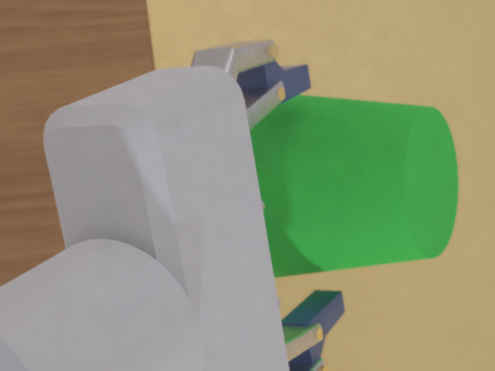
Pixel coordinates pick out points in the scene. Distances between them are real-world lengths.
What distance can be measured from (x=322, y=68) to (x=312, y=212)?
90.1cm

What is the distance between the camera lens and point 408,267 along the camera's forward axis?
127.1 cm

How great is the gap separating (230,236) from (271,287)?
3.0 cm

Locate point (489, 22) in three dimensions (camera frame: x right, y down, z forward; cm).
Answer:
(28.4, -19.0, 134.6)

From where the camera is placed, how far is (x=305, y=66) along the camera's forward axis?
425 mm

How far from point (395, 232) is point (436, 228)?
0.088 ft

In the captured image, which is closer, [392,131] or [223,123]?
[223,123]

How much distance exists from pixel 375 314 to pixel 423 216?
0.849 meters

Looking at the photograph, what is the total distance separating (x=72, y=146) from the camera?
324 mm

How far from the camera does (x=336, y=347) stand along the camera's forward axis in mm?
1241

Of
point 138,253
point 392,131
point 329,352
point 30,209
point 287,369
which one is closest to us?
point 138,253

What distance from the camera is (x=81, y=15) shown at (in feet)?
1.800

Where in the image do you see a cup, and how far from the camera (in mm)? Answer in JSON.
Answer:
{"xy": [354, 183], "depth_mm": 410}

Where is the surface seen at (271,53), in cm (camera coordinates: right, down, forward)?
(0.8, -4.5, 39.6)

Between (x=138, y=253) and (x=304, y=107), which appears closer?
(x=138, y=253)

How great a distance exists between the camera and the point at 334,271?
1.258 meters

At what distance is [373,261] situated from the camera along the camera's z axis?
42.9 centimetres

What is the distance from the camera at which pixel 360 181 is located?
1.344ft
